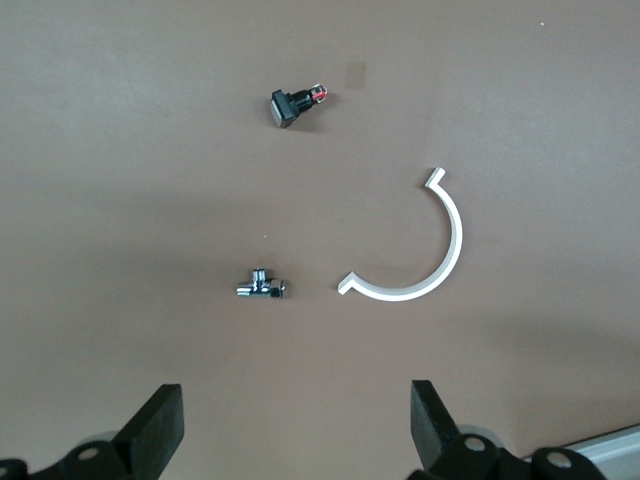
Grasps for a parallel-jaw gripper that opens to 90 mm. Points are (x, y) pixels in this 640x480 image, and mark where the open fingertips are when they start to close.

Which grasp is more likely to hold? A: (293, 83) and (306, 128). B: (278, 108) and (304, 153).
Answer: A

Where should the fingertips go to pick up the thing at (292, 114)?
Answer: [[295, 83], [304, 128]]

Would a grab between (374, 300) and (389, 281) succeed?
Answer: Yes

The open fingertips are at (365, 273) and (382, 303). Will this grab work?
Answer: No

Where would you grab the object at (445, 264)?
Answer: [[429, 264], [448, 279]]

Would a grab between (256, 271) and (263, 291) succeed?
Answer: No

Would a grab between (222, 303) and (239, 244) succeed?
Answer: No

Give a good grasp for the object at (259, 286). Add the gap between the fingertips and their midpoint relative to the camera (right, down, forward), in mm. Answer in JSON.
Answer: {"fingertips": [[258, 260], [262, 303]], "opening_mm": 59, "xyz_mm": [-81, 49, 504]}

